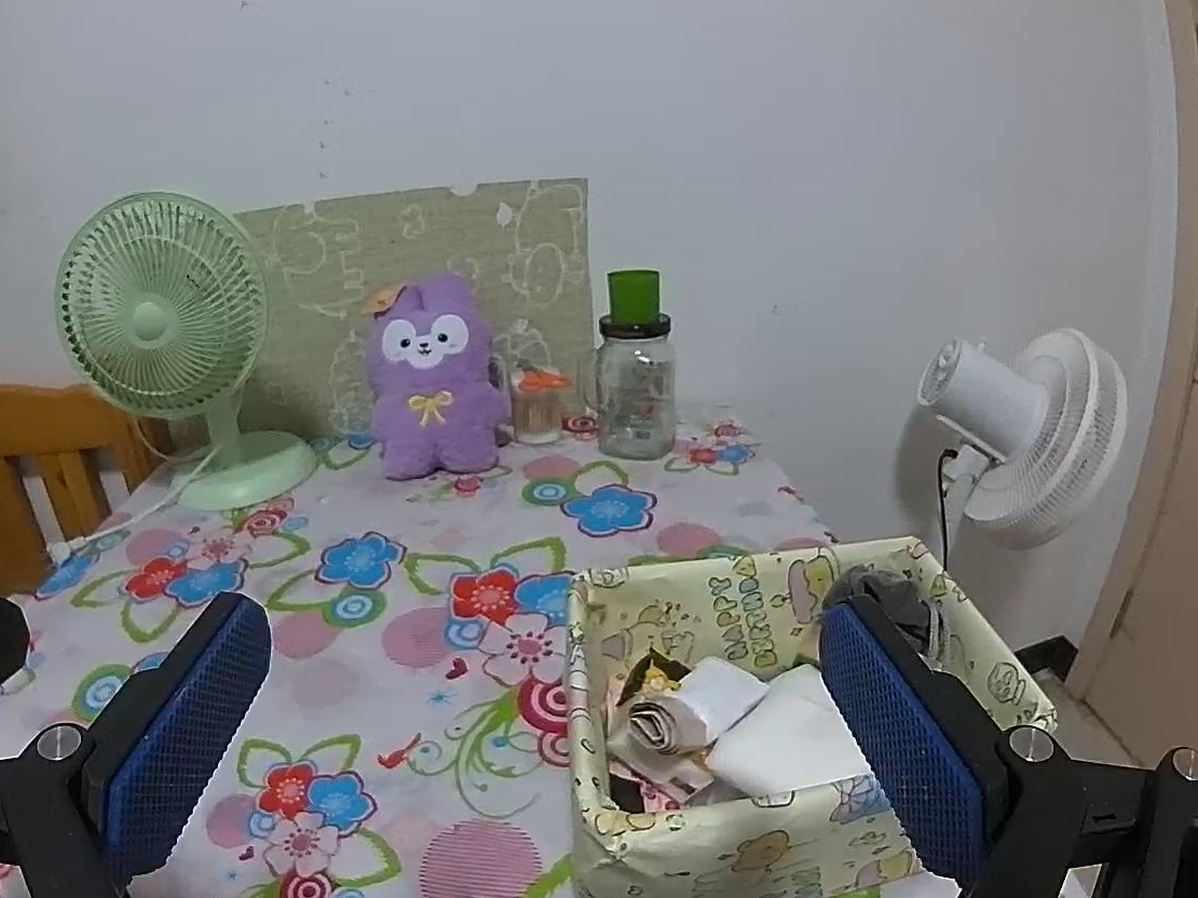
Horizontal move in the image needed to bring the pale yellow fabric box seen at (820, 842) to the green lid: left.
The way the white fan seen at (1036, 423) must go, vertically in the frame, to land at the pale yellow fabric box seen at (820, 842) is down.
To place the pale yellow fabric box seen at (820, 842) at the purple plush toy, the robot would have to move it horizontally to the left in the image.
